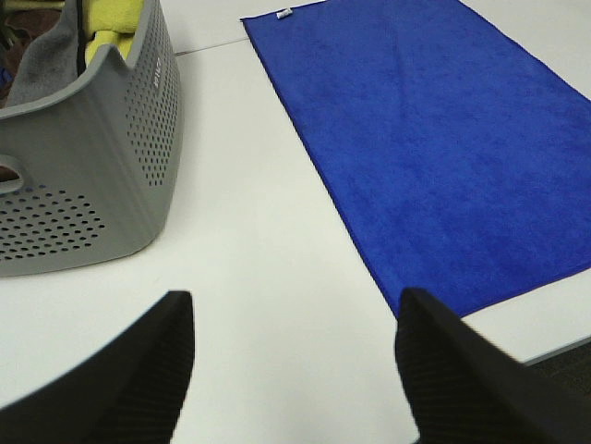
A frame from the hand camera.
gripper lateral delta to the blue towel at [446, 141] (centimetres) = right: 17.9
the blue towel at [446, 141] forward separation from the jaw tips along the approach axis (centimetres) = 40.5
